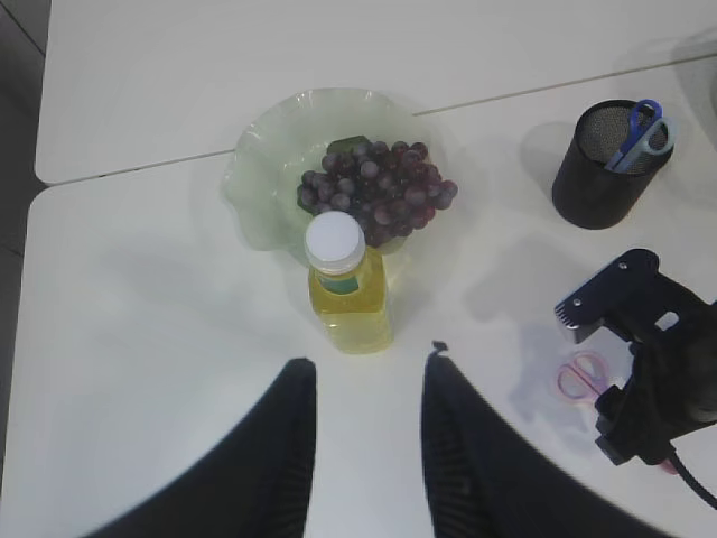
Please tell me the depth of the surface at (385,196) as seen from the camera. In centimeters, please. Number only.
51.7

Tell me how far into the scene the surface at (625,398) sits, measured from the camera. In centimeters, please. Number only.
36.8

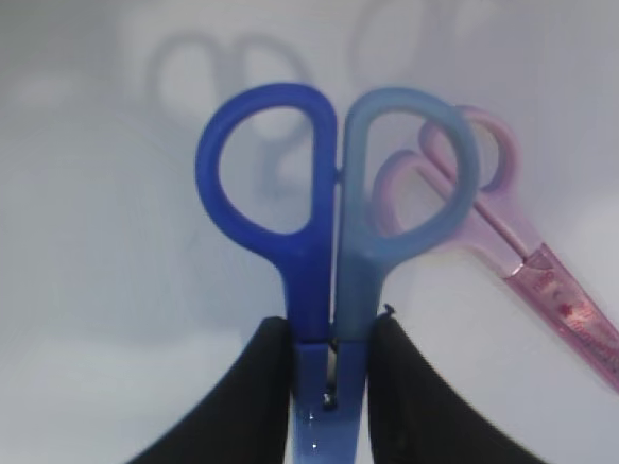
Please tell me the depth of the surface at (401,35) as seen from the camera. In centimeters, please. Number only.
17.4

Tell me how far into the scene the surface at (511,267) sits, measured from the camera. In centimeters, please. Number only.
18.2

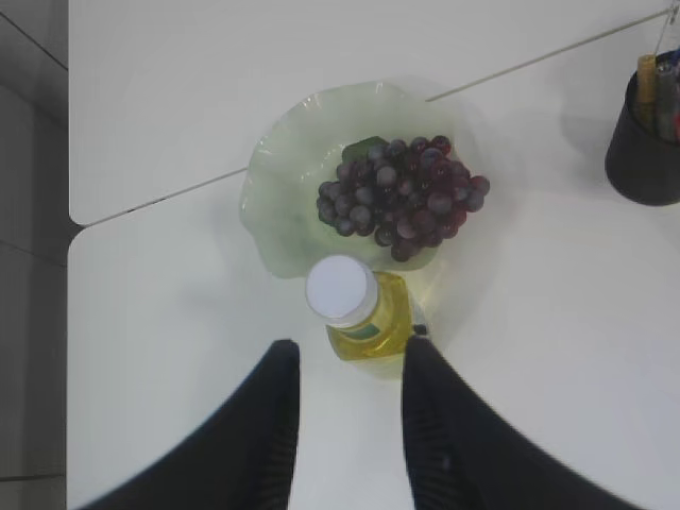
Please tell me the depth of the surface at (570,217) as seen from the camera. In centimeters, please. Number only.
47.7

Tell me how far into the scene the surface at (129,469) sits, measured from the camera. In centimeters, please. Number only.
51.7

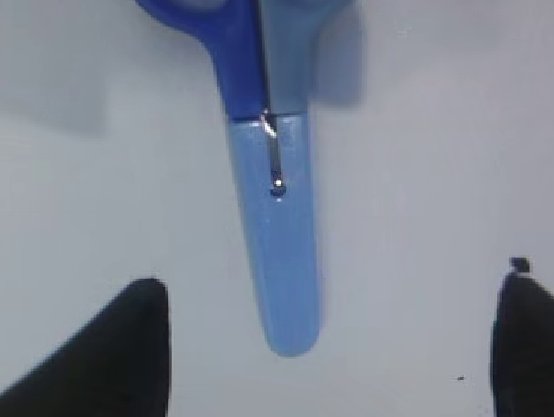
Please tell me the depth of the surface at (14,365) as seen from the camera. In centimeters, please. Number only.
19.9

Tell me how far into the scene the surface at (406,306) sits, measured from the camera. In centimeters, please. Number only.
20.2

